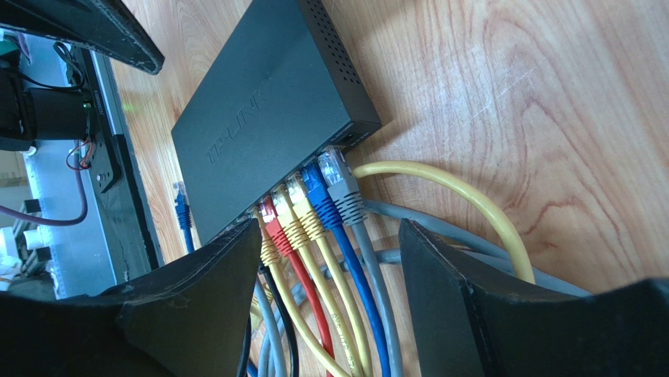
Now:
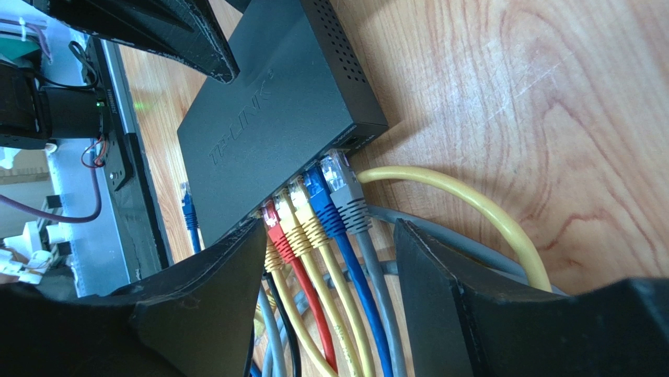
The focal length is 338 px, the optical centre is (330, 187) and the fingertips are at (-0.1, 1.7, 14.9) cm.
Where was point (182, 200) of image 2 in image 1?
[174, 200]
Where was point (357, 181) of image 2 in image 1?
[353, 176]
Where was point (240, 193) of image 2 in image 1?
[237, 190]
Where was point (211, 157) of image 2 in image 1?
[207, 156]
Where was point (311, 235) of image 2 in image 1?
[308, 228]
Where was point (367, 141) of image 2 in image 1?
[362, 138]
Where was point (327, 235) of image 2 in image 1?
[325, 228]
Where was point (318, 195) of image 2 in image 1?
[316, 189]
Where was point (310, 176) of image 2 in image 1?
[308, 171]
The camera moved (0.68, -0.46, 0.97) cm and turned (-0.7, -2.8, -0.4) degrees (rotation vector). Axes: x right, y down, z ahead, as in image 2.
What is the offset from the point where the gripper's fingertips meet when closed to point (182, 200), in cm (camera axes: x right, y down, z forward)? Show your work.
In image 1: (174, 200)
Lens distortion: small
With the camera's turn undone = (174, 200) rotated by (0.7, 2.8, 0.4) degrees = (194, 195)
Shift in x = 194 − 182 = 12 px
Pixels from centre = 194 − 330 = -136 px
Depth = (focal length × move right − pixels from centre × move ahead) / shift = (338 × 0.68 − (-136) × 0.97) / 12 = (229.84 − (-131.92)) / 12 = 361.76 / 12 = 30.1 cm
Right of the camera = (x − centre x) × depth / focal length = (182 − 330) × 30.1 / 338 = -13.2 cm
Down from the camera = (y − centre y) × depth / focal length = (200 − 187) × 30.1 / 338 = 1.2 cm
Offset = (right, down, depth) − fingertips = (-13.2, 1.2, 30.1) − (-0.1, 1.7, 14.9) = (-13.1, -0.5, 15.2) cm
Would the fingertips close on that exact spot? no
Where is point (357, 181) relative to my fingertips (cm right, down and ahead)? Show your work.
In image 1: (353, 176)
Lens distortion: small
With the camera's turn undone = (353, 176) rotated by (0.7, 2.8, 0.4) degrees = (370, 172)
Shift in x = 370 − 357 = 13 px
Pixels from centre = 370 − 330 = 40 px
Depth = (focal length × move right − pixels from centre × move ahead) / shift = (338 × 0.68 − 40 × 0.97) / 13 = (229.84 − 38.8) / 13 = 191.04 / 13 = 14.7 cm
Right of the camera = (x − centre x) × depth / focal length = (357 − 330) × 14.7 / 338 = 1.2 cm
Down from the camera = (y − centre y) × depth / focal length = (181 − 187) × 14.7 / 338 = -0.3 cm
Offset = (right, down, depth) − fingertips = (1.2, -0.3, 14.7) − (-0.1, 1.7, 14.9) = (1.3, -2.0, -0.2) cm
Would the fingertips close on that exact spot? maybe
